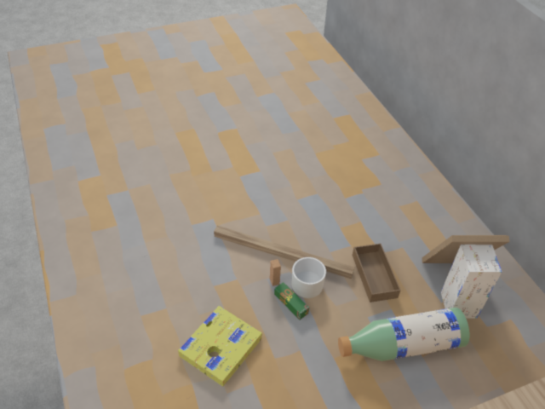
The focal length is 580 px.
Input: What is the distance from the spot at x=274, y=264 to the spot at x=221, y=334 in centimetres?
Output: about 14.6 cm
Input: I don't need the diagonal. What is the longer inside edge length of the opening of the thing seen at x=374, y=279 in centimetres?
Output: about 10.1 cm
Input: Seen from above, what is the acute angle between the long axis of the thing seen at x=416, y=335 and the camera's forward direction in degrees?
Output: about 76°
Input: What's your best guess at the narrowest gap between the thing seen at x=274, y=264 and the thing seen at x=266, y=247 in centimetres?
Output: about 4.5 cm
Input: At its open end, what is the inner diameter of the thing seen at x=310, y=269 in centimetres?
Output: about 5.3 cm
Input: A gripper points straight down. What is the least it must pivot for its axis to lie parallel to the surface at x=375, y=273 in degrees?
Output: about 90°
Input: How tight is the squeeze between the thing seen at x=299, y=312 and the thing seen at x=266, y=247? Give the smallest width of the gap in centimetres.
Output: about 6.4 cm
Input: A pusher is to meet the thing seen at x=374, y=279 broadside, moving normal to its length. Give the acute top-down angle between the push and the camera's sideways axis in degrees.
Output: about 13°
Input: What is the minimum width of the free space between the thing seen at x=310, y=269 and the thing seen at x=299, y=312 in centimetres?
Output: about 1.1 cm
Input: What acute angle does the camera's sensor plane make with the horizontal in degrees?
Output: about 43°
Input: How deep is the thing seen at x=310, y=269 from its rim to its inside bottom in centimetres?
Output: about 3.6 cm
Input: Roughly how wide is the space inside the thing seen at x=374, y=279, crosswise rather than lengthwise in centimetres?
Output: about 4.8 cm
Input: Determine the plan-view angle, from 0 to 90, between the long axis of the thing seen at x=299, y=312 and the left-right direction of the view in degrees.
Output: about 50°
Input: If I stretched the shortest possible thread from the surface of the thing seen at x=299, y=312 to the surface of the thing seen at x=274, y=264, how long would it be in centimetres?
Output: about 1.0 cm
